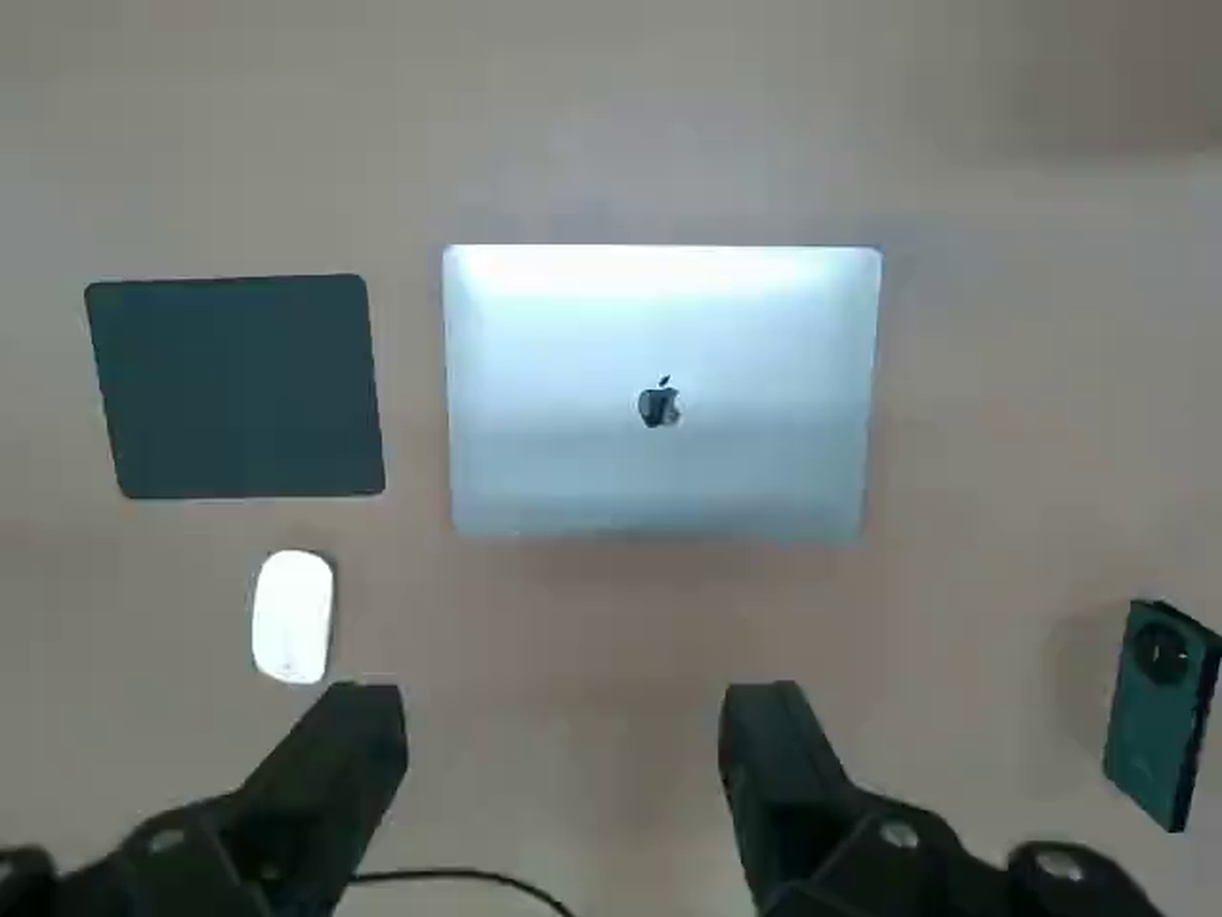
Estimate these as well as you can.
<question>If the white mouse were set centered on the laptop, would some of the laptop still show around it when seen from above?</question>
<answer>yes</answer>
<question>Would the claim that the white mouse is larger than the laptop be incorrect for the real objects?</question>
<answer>yes</answer>
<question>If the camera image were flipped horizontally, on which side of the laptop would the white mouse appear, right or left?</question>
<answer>right</answer>
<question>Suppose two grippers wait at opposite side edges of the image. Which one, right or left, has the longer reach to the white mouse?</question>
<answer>right</answer>
